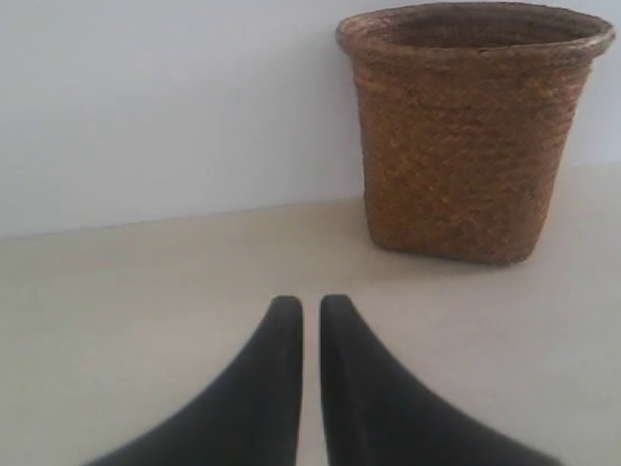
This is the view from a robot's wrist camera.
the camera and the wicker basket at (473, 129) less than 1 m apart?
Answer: yep
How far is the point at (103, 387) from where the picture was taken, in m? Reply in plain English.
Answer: Along the camera's viewing axis, the point at (103, 387) is 0.43 m out.
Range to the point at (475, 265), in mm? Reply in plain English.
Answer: Relative to the camera, the point at (475, 265) sits at a depth of 554 mm.
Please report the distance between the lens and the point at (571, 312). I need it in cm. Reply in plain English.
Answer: Along the camera's viewing axis, the point at (571, 312) is 48 cm out.
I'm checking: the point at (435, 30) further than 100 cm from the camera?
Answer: nope
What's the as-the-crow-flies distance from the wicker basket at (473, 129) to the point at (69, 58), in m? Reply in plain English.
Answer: The estimated distance from the point at (69, 58) to the wicker basket at (473, 129) is 0.40 m.
